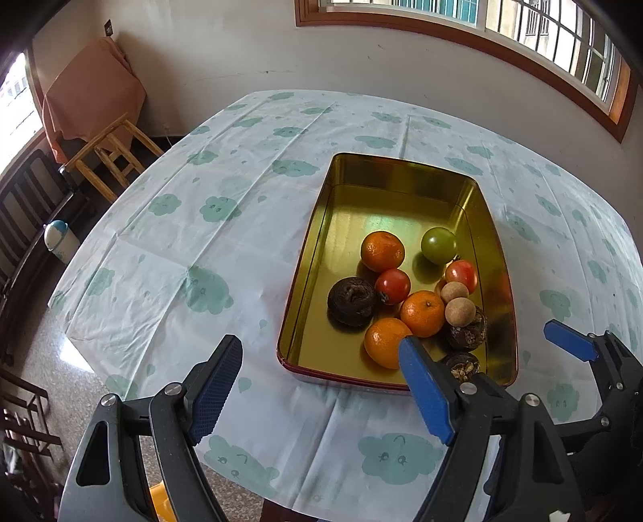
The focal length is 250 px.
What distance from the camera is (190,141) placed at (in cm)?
41.4

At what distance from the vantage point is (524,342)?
180 mm

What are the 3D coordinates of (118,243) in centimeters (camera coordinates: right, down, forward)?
(-29.0, -4.3, 26.9)

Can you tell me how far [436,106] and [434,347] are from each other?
1.023m

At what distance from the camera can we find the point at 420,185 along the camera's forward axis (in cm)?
27.1

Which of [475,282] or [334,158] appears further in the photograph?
[334,158]

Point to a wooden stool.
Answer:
(112, 157)

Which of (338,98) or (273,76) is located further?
(273,76)

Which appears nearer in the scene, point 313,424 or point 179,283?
point 313,424

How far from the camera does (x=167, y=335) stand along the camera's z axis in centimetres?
19.9

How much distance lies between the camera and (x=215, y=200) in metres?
0.298

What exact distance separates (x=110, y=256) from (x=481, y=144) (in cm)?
69.9

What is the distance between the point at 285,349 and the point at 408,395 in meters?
0.103

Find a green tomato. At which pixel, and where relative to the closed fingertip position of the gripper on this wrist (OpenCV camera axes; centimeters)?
(439, 245), offset (11.2, -6.0, 8.2)

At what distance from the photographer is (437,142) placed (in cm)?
37.8

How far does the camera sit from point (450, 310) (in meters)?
0.166

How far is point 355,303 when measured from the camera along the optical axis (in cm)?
18.7

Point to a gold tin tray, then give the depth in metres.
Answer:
[321, 257], 0.241 metres

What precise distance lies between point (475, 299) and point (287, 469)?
8.84 inches

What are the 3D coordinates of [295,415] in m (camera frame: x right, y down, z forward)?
(-0.018, 0.108, 0.164)
